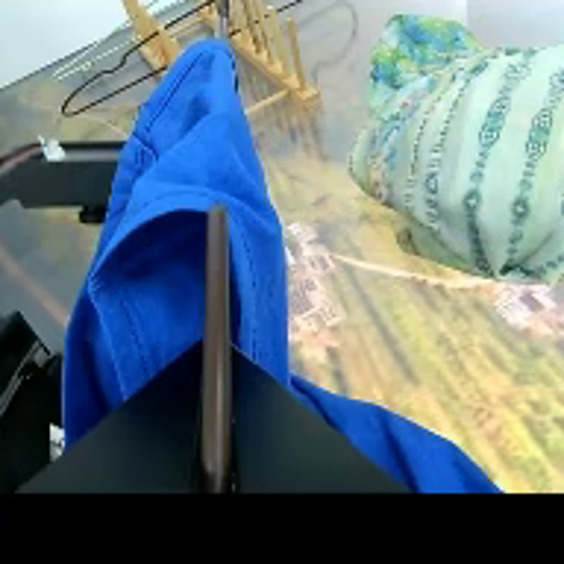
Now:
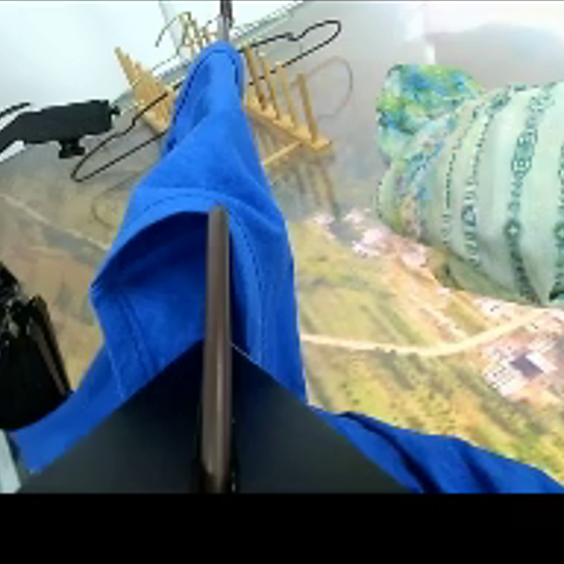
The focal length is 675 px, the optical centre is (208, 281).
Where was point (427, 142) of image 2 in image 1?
[405, 102]
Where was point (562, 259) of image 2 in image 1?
[517, 235]
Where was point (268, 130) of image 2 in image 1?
[262, 75]
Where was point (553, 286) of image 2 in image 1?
[506, 261]
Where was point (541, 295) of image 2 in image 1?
[494, 268]
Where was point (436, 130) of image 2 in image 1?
[415, 91]
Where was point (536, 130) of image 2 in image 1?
[509, 100]
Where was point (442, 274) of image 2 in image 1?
[404, 239]
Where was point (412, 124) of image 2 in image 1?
[401, 80]
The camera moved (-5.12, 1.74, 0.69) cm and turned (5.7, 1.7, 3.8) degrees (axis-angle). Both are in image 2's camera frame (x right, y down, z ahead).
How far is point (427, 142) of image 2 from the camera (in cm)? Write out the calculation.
Match in image 1: (405, 102)
Lens distortion: small
Corrected for the turn = (405, 102) rotated by (-5.7, -1.7, -3.8) degrees = (370, 162)
Parallax in x = 370 - 427 = -57 px
Pixels from centre = 370 - 208 = 162 px
Depth = (focal length * move right - pixels from centre * move ahead) / parallax = (675 * (-5.12) - 162 * 0.69) / (-57) = (-3456 - 111.78) / (-57) = -3567.78 / (-57) = 62.6 cm
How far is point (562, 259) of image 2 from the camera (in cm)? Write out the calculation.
Match in image 1: (517, 235)
Lens distortion: small
Corrected for the turn = (517, 235) rotated by (-5.7, -1.7, -3.8) degrees = (491, 283)
Parallax in x = 491 - 562 = -71 px
Pixels from centre = 491 - 208 = 283 px
Depth = (focal length * move right - pixels from centre * move ahead) / parallax = (675 * (-5.12) - 283 * 0.69) / (-71) = (-3456 - 195.27) / (-71) = -3651.27 / (-71) = 51.4 cm
